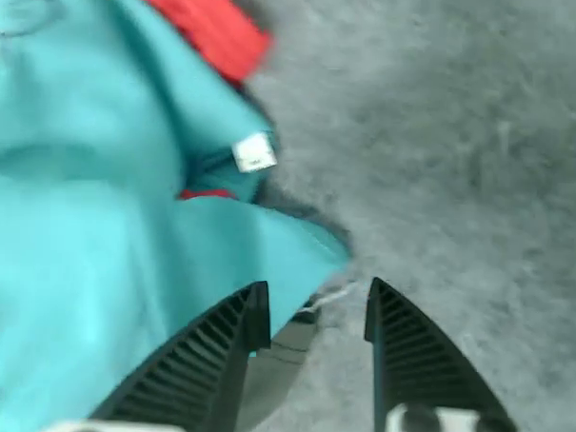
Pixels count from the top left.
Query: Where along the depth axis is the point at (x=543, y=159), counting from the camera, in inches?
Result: 6.6 in
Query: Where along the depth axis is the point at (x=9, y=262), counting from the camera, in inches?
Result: 5.1 in
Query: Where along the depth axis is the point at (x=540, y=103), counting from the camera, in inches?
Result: 6.6 in
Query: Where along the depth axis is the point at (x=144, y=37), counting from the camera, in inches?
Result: 7.2 in
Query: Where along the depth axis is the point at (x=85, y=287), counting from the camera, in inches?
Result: 5.1 in
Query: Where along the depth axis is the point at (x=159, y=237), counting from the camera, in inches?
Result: 5.4 in
